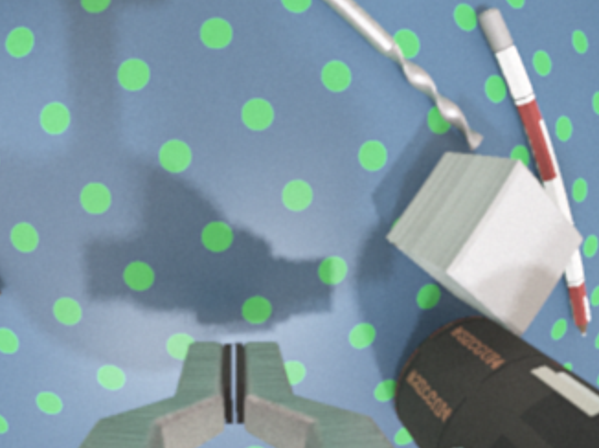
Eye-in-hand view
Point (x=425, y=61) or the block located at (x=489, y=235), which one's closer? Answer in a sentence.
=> In the depth comparison of the block located at (x=489, y=235) and point (x=425, y=61), the closer one is the block located at (x=489, y=235).
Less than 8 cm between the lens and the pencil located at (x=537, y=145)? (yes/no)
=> No
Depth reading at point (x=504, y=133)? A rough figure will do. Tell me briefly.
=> Point (x=504, y=133) sits 15 cm from the camera.
